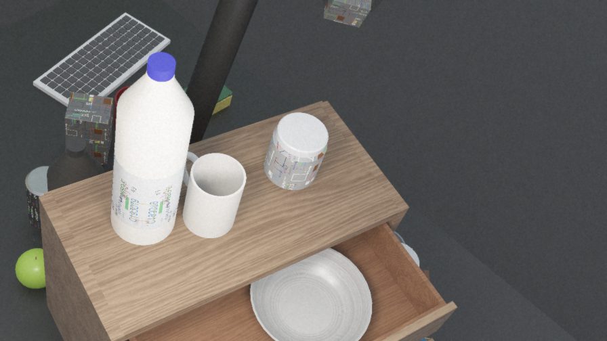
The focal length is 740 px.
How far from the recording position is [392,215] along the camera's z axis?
1.146 meters

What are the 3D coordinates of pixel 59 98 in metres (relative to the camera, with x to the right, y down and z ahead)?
(-0.505, -0.150, 1.532)

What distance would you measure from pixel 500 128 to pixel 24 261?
6.588 feet

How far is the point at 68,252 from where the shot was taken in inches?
38.47

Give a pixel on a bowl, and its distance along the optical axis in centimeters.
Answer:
(314, 300), 113.3 centimeters

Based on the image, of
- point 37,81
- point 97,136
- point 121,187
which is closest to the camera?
point 121,187

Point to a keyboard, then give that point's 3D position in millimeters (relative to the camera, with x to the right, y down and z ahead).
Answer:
[103, 60], at (-439, -242, 1621)

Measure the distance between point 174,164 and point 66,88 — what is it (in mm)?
763

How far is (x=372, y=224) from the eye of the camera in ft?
3.697

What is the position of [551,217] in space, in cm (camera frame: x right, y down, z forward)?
(87.1, 16.6, 259.7)

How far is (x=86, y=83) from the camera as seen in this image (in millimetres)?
1570

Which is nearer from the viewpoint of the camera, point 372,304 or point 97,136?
point 372,304

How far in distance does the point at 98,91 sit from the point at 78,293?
0.672m

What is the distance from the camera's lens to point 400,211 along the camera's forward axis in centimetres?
115.1

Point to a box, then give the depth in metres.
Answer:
(91,122), 1.373 metres

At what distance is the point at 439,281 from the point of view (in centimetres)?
149.6

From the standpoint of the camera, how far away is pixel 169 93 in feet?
2.668

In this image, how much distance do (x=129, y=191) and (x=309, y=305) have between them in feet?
1.170

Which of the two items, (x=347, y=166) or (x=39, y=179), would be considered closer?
(x=347, y=166)

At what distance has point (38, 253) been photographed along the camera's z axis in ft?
4.135

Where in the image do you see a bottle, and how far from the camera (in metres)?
[150,153], 0.850 metres
